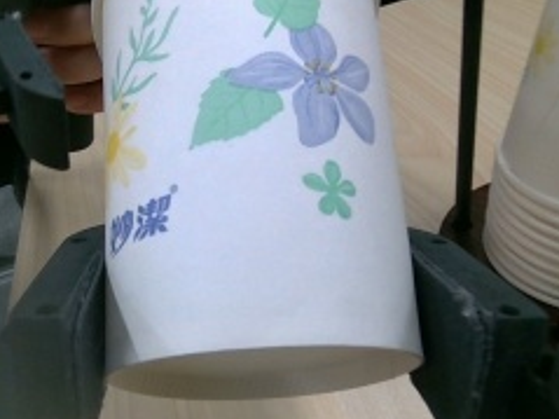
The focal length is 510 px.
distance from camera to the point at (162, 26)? About 0.072 m.
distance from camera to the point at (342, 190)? About 0.068 m.
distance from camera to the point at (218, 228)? About 0.062 m.
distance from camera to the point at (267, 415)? About 0.191 m.
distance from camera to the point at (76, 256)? About 0.074 m.
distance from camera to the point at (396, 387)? About 0.194 m.
